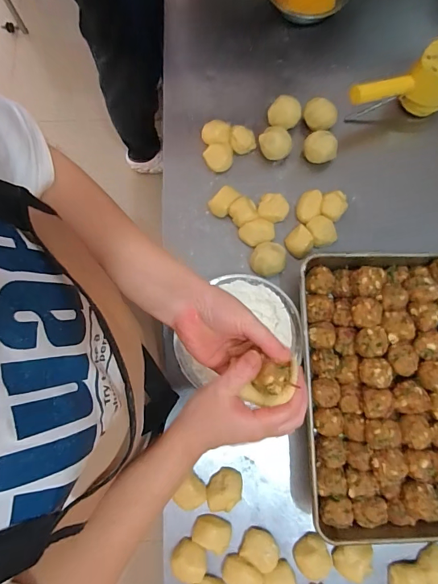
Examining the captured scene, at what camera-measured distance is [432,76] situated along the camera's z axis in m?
0.601

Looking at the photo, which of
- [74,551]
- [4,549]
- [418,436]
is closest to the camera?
[4,549]

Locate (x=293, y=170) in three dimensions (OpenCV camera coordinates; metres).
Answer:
(0.136, -0.220, 0.681)

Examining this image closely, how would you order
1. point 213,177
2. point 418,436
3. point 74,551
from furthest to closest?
point 213,177 > point 418,436 > point 74,551

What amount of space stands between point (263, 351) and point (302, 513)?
342mm

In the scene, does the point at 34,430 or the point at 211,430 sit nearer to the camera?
the point at 34,430

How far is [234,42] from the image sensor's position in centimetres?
74.0

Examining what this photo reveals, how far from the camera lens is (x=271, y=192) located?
0.662 m

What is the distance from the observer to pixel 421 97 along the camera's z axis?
0.635m

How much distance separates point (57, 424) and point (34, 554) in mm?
75

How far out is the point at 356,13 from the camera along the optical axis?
760mm

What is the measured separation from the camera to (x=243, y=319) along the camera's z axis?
0.370 meters

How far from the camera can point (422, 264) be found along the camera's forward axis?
597 mm

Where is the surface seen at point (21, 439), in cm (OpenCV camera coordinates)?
(-11.3, 8.5, 21.6)

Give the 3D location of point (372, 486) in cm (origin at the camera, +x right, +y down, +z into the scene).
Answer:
(21.2, 27.0, 52.0)

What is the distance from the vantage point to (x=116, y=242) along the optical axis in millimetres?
377

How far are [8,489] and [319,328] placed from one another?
0.444 m

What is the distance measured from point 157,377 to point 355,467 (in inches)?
12.20

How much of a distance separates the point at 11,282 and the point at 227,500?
470mm

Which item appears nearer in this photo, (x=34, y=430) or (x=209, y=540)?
(x=34, y=430)

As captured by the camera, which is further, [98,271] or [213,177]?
[213,177]

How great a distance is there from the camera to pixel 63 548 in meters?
0.334

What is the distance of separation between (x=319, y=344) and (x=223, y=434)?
251 mm
